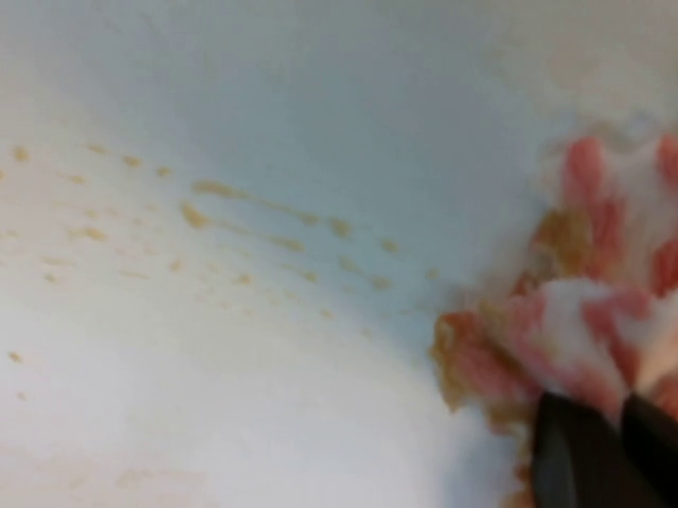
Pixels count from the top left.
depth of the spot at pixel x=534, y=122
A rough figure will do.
0.13 metres or so.
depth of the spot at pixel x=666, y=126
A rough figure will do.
0.13 metres or so.
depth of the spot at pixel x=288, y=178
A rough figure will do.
0.14 metres or so.
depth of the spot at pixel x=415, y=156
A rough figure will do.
0.14 metres or so.
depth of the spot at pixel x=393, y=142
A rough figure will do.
0.14 metres or so.
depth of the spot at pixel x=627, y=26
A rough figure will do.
0.13 metres or so.
